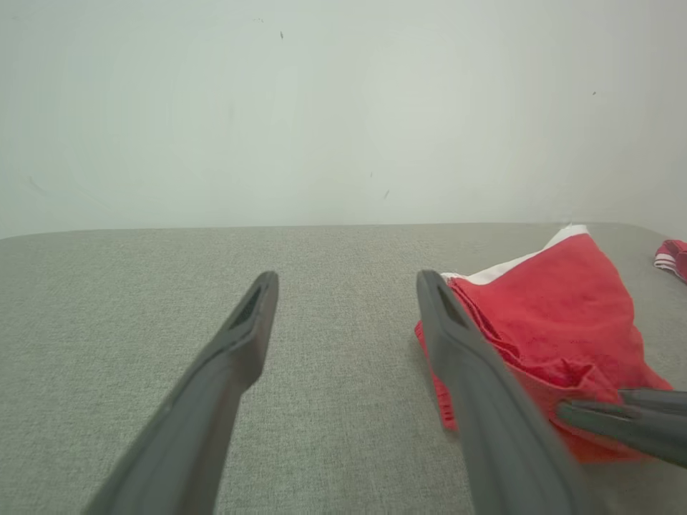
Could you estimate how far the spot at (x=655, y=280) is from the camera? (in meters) 0.395m
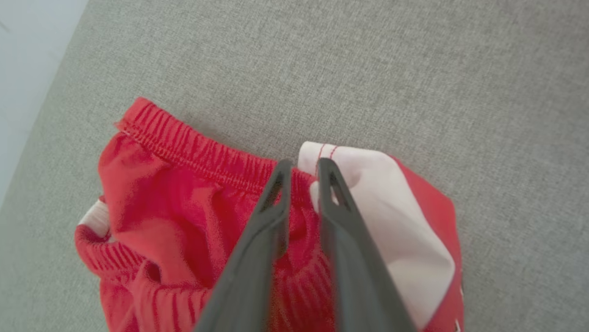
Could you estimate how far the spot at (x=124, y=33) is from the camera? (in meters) 0.218m
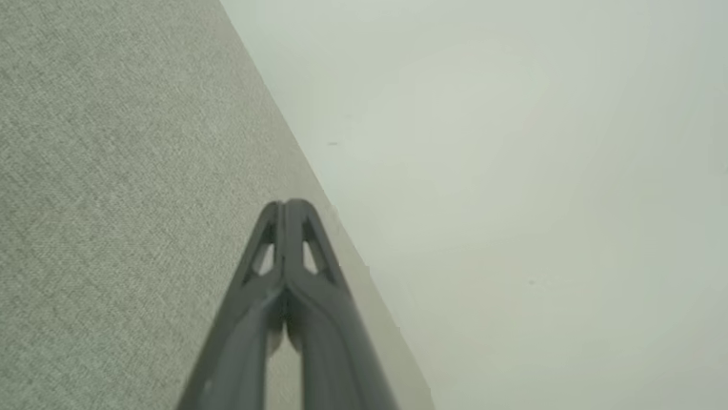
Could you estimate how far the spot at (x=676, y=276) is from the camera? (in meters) 0.867m
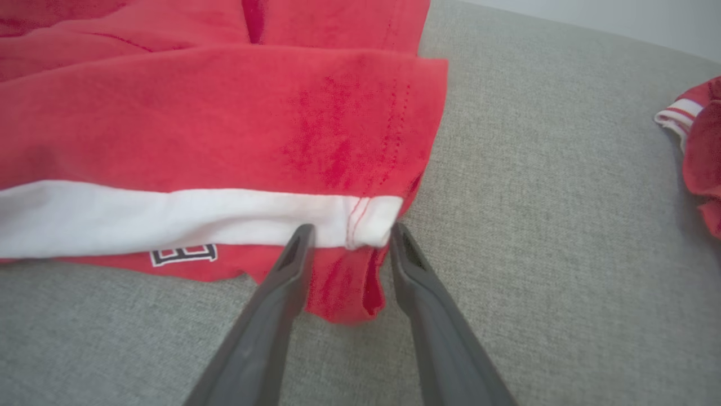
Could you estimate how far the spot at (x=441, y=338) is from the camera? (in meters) 0.068m
